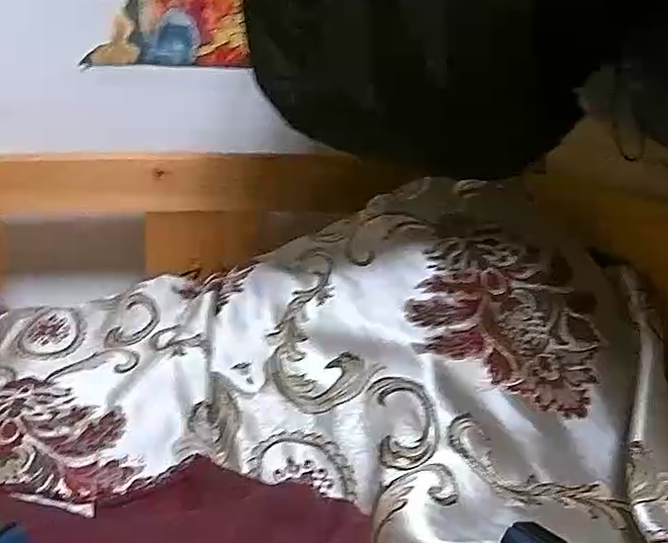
Q1. Of the spot at pixel <246, 417> and the spot at pixel <529, 234>, which sits deeper in the scene?
A1. Probably the spot at pixel <529, 234>.

Q2. please estimate depth for the spot at pixel <448, 119>
(Unit: cm)
A2. 46.5 centimeters from the camera.

Q3. For my depth test, please say which of the spot at pixel <446, 446> and the spot at pixel <213, 168> is the farther object.
A3. The spot at pixel <213, 168>, it's more distant.

Q4. How far into the scene is the spot at pixel <37, 19>, counting from the camera? (Unit: cm)
A4. It's about 66.3 centimeters away.

Q5. I'd like the distance from the camera to the spot at pixel <606, 161>. (Unit: cm)
A5. Close to 61.5 centimeters.

